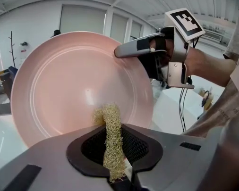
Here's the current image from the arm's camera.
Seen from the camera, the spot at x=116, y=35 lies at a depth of 2.37 meters.
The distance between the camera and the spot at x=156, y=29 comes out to 2.89 meters.
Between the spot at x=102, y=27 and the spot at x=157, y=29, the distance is 3.03 meters.
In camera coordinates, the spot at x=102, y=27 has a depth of 1.95 meters.
